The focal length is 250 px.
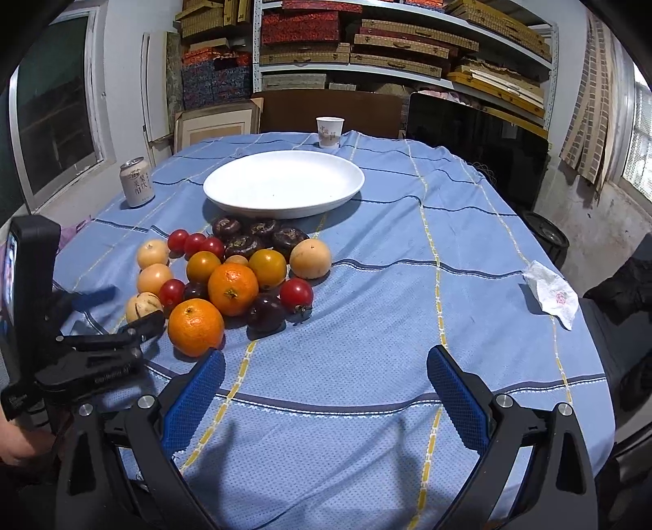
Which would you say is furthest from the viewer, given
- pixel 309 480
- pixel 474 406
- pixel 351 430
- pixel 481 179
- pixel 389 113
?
pixel 389 113

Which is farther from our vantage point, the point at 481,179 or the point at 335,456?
the point at 481,179

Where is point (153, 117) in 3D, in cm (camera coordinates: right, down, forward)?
(-113.9, -104.9, 108.5)

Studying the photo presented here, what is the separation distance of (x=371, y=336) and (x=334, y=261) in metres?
0.101

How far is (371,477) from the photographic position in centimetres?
11.5

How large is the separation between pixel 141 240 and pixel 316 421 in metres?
0.339

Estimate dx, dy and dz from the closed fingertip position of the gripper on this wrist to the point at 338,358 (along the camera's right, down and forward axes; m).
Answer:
(0.007, 0.025, 0.058)

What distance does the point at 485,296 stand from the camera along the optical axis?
237 millimetres

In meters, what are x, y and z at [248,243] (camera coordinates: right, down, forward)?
(-0.085, -0.037, 0.260)

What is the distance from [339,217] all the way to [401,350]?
0.213 meters

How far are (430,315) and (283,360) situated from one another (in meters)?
0.137

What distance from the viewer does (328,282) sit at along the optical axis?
0.818 feet

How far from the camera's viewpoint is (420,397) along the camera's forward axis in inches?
6.04

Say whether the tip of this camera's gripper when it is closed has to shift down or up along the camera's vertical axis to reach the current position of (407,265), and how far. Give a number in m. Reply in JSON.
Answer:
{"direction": "up", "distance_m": 0.051}

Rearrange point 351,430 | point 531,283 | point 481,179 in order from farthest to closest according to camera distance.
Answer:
point 481,179 > point 531,283 > point 351,430

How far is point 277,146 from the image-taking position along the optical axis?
2.025 feet

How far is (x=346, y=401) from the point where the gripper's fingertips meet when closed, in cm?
5.9

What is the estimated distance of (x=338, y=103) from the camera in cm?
119.8

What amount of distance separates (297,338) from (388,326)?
0.078 metres

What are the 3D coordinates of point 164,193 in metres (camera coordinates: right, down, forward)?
(-0.332, -0.172, 0.412)

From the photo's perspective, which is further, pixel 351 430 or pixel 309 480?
pixel 351 430

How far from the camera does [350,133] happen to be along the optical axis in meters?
0.712

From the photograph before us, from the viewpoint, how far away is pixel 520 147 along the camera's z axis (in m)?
1.047

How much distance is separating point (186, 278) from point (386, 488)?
0.269 metres

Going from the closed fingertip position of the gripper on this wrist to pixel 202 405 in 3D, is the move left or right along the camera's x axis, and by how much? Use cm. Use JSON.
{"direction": "left", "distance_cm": 5.0}

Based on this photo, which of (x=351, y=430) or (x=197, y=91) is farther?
(x=197, y=91)

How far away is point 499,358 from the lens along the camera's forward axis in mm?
180
